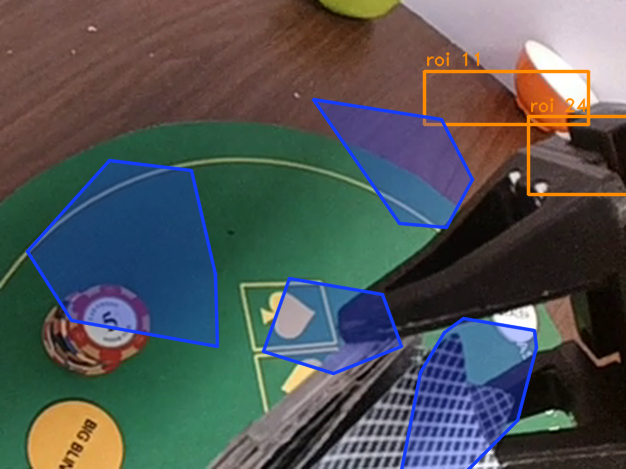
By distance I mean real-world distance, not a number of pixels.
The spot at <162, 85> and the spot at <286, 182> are 11.8 centimetres apart.
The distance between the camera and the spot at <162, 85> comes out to 40.6 centimetres.
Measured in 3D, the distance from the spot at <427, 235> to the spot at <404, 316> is 29.9 centimetres.
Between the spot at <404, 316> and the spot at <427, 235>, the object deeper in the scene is the spot at <427, 235>.
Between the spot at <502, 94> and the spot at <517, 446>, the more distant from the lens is the spot at <502, 94>.
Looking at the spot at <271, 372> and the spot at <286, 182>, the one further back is the spot at <286, 182>.
